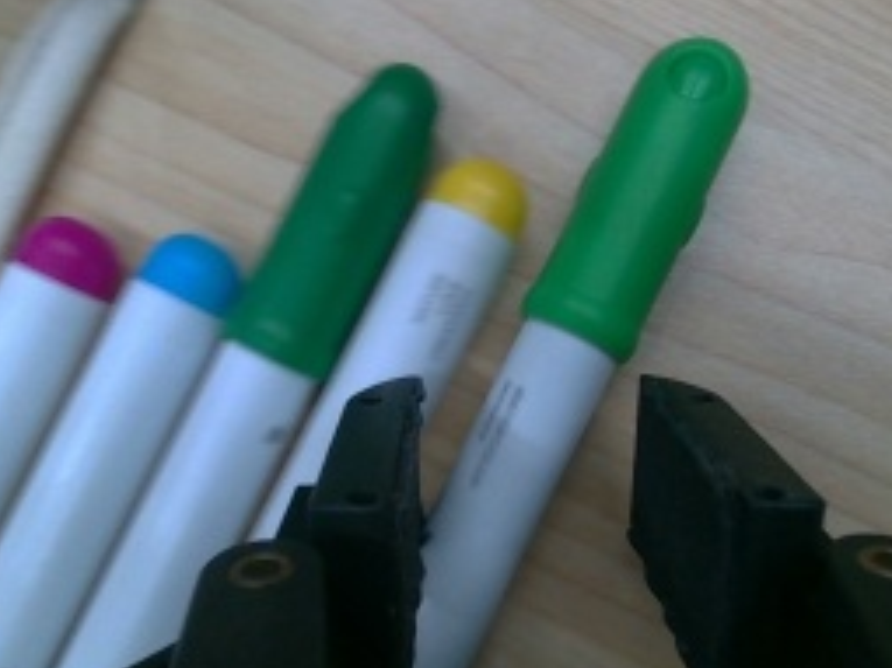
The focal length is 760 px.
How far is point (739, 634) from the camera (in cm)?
7.1
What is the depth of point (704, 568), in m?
0.07
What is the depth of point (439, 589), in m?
0.10
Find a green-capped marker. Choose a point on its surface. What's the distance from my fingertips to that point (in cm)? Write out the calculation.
Where the fingertips would meet: pixel (524, 429), depth: about 11.2 cm
Green-capped marker: pixel (641, 159), depth: about 10.7 cm
Ahead = object depth - fingertip depth = 10.7 - 11.2 = -0.5 cm
Right of the fingertips: about 1.6 cm
Down from the fingertips: about -3.8 cm
Straight-line distance = sqrt(ahead^2 + right^2 + down^2) = sqrt((-0.5)^2 + 1.6^2 + (-3.8)^2) = 4.2 cm
